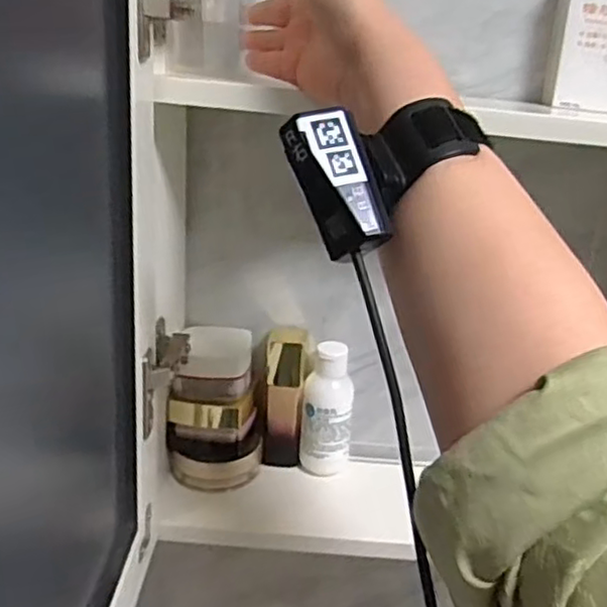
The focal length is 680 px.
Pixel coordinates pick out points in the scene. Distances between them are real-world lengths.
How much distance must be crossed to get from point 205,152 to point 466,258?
335 millimetres

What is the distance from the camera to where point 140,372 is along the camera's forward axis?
45.1 centimetres

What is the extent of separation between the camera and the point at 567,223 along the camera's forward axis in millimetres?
568

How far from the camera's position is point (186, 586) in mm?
752

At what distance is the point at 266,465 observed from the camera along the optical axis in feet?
2.046

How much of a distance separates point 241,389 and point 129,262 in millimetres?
190

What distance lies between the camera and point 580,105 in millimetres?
477

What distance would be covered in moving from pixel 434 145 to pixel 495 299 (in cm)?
8.6

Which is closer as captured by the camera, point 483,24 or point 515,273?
point 515,273

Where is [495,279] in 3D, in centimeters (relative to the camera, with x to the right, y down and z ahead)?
(8.0, -1.0, 27.5)

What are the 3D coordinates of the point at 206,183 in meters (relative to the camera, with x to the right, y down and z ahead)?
(-0.080, -0.102, 0.572)

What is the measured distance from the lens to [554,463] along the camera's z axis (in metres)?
0.235

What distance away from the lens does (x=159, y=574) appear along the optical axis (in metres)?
0.751

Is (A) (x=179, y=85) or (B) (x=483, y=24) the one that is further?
(B) (x=483, y=24)

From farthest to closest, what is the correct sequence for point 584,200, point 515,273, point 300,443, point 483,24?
point 300,443 → point 584,200 → point 483,24 → point 515,273

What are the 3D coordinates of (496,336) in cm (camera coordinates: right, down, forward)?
(7.9, 1.3, 26.9)

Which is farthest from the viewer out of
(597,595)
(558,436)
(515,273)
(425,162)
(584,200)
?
(584,200)

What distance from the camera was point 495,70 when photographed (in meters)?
0.507

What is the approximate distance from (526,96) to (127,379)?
36.2cm

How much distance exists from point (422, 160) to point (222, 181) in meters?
0.286

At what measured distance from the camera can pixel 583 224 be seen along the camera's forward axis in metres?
0.561

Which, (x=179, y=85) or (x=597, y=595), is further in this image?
(x=179, y=85)

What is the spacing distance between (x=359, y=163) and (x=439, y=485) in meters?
0.146
